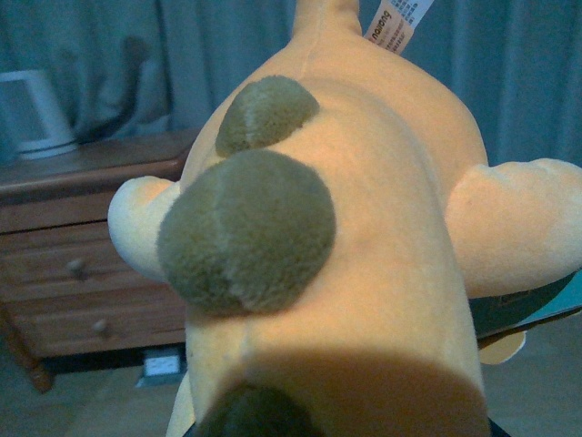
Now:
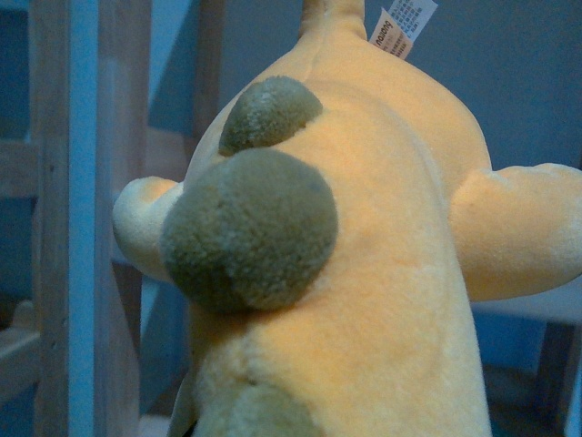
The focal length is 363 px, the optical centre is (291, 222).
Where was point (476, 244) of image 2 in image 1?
moved
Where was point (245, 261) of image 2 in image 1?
moved
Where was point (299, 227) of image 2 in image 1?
moved
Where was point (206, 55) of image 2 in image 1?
out of view
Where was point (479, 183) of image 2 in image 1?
moved
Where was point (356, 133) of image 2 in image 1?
moved
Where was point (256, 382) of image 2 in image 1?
moved
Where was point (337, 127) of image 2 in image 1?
moved
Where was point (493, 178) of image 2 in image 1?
moved
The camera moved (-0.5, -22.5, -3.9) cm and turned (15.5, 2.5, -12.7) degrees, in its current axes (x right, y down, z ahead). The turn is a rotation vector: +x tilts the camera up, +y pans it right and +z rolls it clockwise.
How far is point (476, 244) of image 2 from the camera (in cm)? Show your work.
Same point in image 1: it moved, so can't triangulate
Depth by eye: about 11.3 cm
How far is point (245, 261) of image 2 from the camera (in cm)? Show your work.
Same point in image 1: it moved, so can't triangulate
Depth by eye: about 6.3 cm
